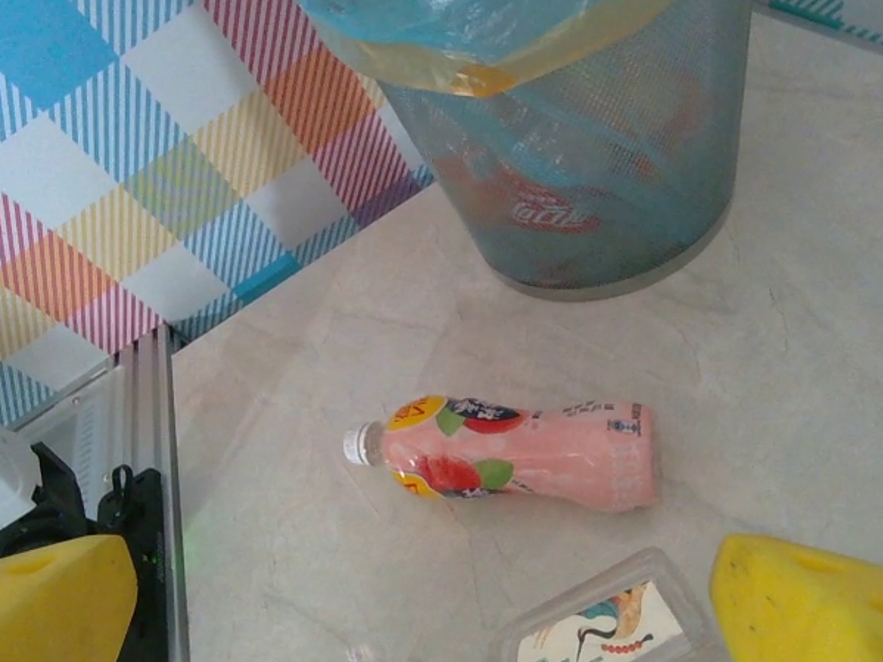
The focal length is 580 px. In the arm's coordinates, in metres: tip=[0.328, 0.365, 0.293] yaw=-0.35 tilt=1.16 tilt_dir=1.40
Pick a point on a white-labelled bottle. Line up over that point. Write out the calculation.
White-labelled bottle: pixel (597, 640)
Spot straight below the gripper: below the image
Error right in the image ~ -0.002 m
Error up in the image ~ 0.030 m
Image right, in the arm's axes = (cos(yaw), sin(yaw)) = (cos(-0.35), sin(-0.35)) = (0.939, -0.343)
Image up, in the arm's axes = (-sin(yaw), cos(yaw)) = (0.343, 0.939)
Move = error right * image right + error up * image up = -0.002 * (0.939, -0.343) + 0.030 * (0.343, 0.939) = (0.008, 0.029) m
Target = tip + move = (0.328, 0.365) + (0.008, 0.029) = (0.336, 0.394) m
Length of the move = sqrt(0.008**2 + 0.029**2) = 0.030 m
Lined up before the move (within 0.02 m)? 0.030 >= 0.02, so no
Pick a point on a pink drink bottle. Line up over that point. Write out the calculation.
Pink drink bottle: pixel (525, 457)
Spot straight below the gripper: below the image
Error right in the image ~ -0.026 m
Error up in the image ~ 0.131 m
Image right, in the arm's axes = (cos(yaw), sin(yaw)) = (cos(-0.35), sin(-0.35)) = (0.939, -0.343)
Image up, in the arm's axes = (-sin(yaw), cos(yaw)) = (0.343, 0.939)
Move = error right * image right + error up * image up = -0.026 * (0.939, -0.343) + 0.131 * (0.343, 0.939) = (0.021, 0.132) m
Target = tip + move = (0.328, 0.365) + (0.021, 0.132) = (0.349, 0.497) m
Length of the move = sqrt(0.021**2 + 0.132**2) = 0.134 m
Lined up before the move (within 0.02 m)? 0.134 >= 0.02, so no
